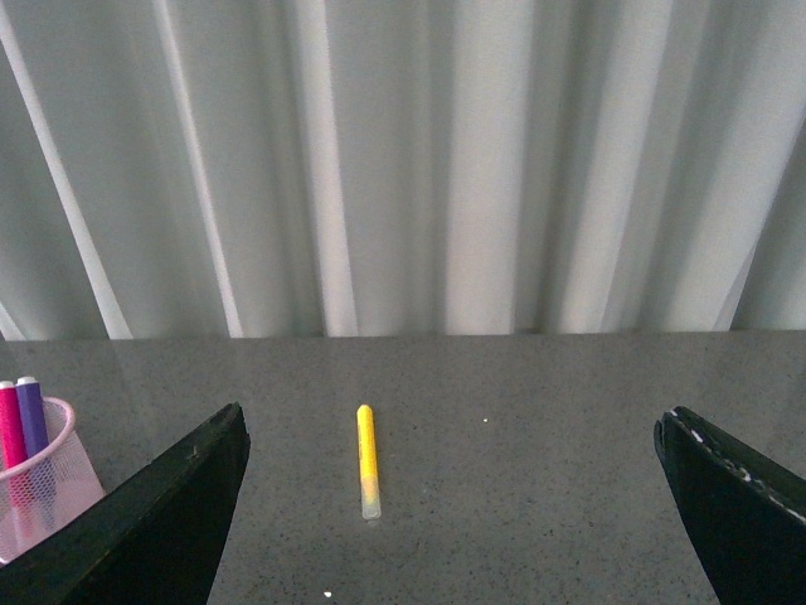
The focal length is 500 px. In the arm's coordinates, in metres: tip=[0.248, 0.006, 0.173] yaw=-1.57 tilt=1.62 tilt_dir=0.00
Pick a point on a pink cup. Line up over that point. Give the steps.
Pink cup: pixel (37, 484)
Going straight down, the gripper lands: below the picture
Offset right in the picture ≈ -0.263 m
Offset up in the picture ≈ 0.168 m
Picture right, in the arm's axes = (cos(yaw), sin(yaw)) = (cos(-1.57), sin(-1.57)) = (0.001, -1.000)
Picture up, in the arm's axes = (-sin(yaw), cos(yaw)) = (1.000, 0.001)
Move = offset right × picture right + offset up × picture up = -0.263 × (0.001, -1.000) + 0.168 × (1.000, 0.001) = (0.168, 0.263) m
Goal = tip + move = (0.248, 0.006) + (0.168, 0.263) = (0.416, 0.269) m
Length of the move = √(0.168² + 0.263²) = 0.312 m
Lined up before moving (within 0.02 m)? 0.312 ≥ 0.02, so no
